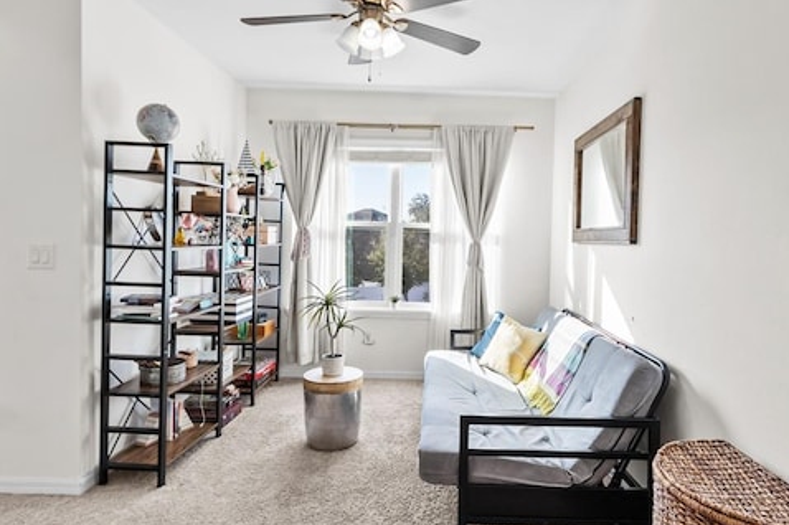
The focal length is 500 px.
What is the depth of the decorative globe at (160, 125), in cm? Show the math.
Endpoints: (136, 123), (180, 123)
Real size ~ 23.0 cm
Size in the image = 180 - 136 = 44 px
Depth = focal length * real size / size in the image = 500 * 23.0 / 44 = 261.4 cm
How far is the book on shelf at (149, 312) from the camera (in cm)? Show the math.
Endpoints: (111, 313), (178, 313)
Real size ~ 35.2 cm
Size in the image = 178 - 111 = 67 px
Depth = focal length * real size / size in the image = 500 * 35.2 / 67 = 262.7 cm
